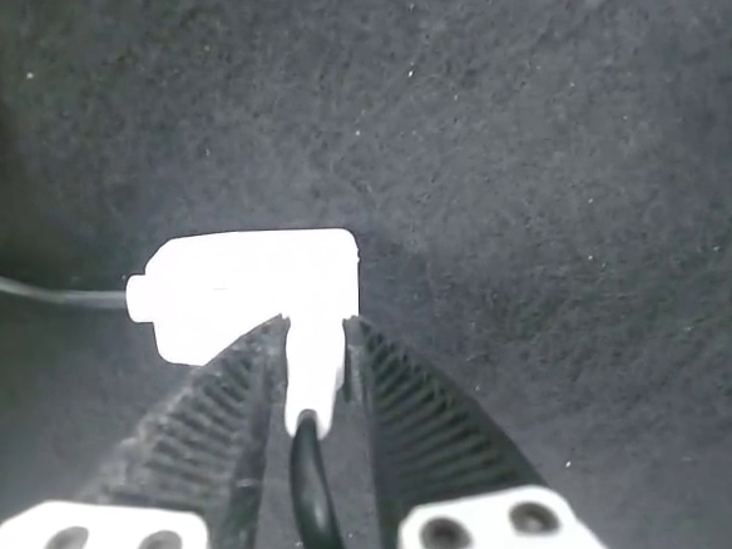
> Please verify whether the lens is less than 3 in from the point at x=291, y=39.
No.
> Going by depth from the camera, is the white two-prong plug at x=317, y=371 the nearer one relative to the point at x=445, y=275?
Yes.
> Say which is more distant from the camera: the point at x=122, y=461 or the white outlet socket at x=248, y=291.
The white outlet socket at x=248, y=291.
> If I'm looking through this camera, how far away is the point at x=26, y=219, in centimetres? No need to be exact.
14 cm.
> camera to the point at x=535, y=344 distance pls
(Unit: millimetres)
158 mm.
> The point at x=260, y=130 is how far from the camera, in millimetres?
136 mm.
